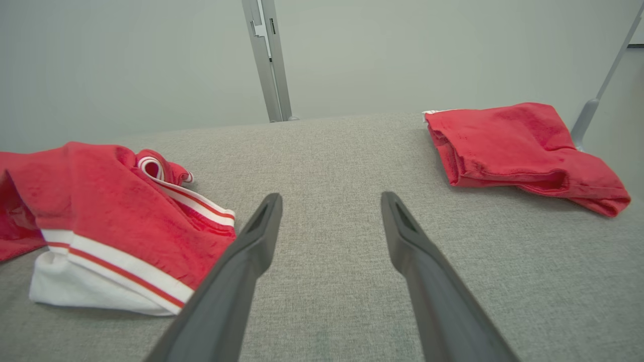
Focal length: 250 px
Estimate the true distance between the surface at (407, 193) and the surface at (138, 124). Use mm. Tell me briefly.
Roughly 752 millimeters.
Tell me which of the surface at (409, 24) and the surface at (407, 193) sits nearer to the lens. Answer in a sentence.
That's the surface at (407, 193).
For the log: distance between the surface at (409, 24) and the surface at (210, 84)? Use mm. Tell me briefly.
Straight line: 498 millimeters.
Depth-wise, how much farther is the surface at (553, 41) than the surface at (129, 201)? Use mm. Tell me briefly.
Estimated 413 millimeters.
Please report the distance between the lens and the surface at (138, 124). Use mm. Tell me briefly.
Roughly 675 millimeters.
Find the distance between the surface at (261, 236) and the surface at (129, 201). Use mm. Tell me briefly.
Estimated: 148 millimeters.
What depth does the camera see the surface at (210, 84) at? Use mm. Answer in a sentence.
Its depth is about 620 millimeters.
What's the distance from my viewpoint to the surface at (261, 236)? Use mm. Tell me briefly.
Looks like 86 millimeters.
